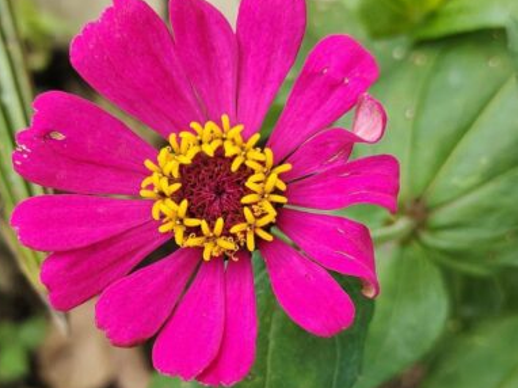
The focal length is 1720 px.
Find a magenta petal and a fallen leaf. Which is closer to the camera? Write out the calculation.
Magenta petal: at (267, 44), depth ≈ 28.8 cm
Fallen leaf: at (88, 361), depth ≈ 45.3 cm
Comparison: 28.8 < 45.3
Closer: magenta petal
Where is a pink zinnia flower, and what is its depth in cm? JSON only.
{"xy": [204, 179], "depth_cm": 29.2}
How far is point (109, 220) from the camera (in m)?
0.289
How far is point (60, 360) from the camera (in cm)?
45.5
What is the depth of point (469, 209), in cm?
31.8
